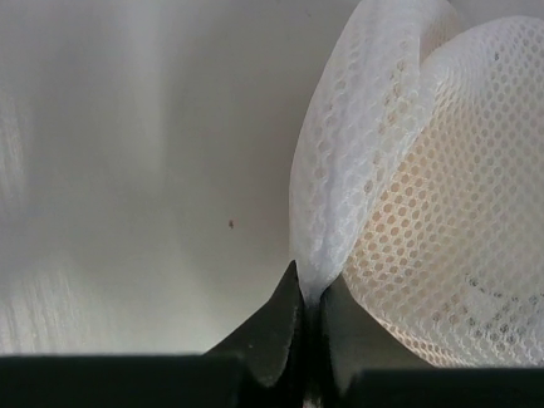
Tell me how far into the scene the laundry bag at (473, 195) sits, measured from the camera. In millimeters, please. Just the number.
143
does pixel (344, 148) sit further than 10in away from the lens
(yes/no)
no
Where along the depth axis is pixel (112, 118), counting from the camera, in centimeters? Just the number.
16.2
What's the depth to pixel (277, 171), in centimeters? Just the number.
22.4
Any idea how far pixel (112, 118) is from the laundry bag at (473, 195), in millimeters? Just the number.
115
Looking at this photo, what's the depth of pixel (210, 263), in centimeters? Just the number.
20.1
